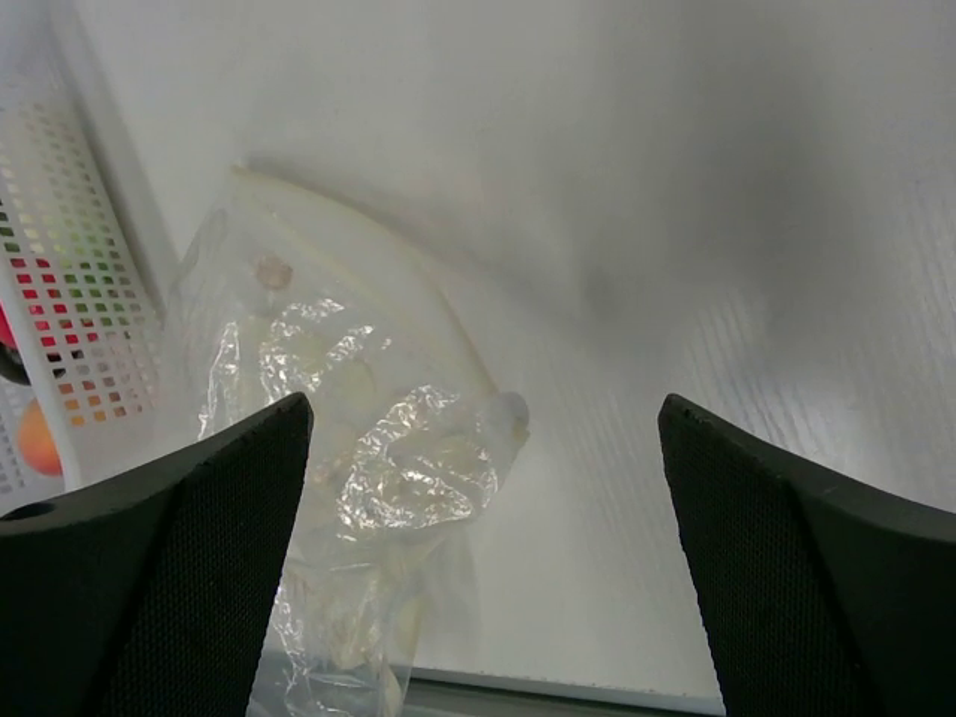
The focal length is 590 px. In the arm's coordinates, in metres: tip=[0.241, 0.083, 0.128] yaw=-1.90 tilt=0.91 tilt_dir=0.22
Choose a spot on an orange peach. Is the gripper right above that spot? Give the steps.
Orange peach: pixel (35, 439)
Spot straight below the gripper: (635, 367)
Gap right in the image: about -0.441 m
Gap up in the image: about -0.083 m
Image right, in the arm's axes = (cos(yaw), sin(yaw)) = (cos(-1.90), sin(-1.90)) = (-0.323, -0.946)
Image up, in the arm's axes = (-sin(yaw), cos(yaw)) = (0.946, -0.323)
Move = gap right * image right + gap up * image up = -0.441 * (-0.323, -0.946) + (-0.083) * (0.946, -0.323) = (0.064, 0.444) m
New position = tip + move = (0.241, 0.083) + (0.064, 0.444) = (0.305, 0.527) m
Length of the move = sqrt(0.064^2 + 0.444^2) = 0.449 m
Lined up (within 0.02 m)? 0.449 >= 0.02, so no
